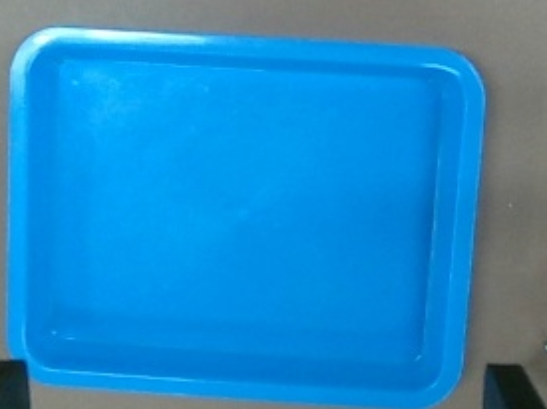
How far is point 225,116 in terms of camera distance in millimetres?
569

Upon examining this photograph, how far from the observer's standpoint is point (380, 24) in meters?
0.550

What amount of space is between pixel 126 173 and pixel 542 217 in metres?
0.312

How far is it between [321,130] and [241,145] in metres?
0.060

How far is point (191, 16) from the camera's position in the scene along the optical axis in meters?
0.557

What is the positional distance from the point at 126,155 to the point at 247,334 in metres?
0.164

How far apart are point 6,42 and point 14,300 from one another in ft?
0.626

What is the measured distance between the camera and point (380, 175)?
1.873 feet

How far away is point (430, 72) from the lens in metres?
0.538

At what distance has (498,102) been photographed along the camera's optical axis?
0.557m

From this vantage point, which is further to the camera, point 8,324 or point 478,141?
point 8,324

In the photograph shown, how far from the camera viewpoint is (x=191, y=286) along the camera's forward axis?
59.8cm

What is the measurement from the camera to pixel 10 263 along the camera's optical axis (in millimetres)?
578

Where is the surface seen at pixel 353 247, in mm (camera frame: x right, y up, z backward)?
(60, -31, -584)

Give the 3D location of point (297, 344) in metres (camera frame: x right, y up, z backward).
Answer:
(0.019, -0.105, -0.601)

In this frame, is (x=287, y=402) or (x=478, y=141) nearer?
(x=478, y=141)

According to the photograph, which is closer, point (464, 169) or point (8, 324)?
point (464, 169)

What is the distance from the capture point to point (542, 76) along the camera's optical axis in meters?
0.551

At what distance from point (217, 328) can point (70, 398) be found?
0.130 m

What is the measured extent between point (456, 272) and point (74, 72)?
31.5 cm

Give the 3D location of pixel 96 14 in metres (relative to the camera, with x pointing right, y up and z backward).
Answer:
(-0.130, 0.140, -0.561)
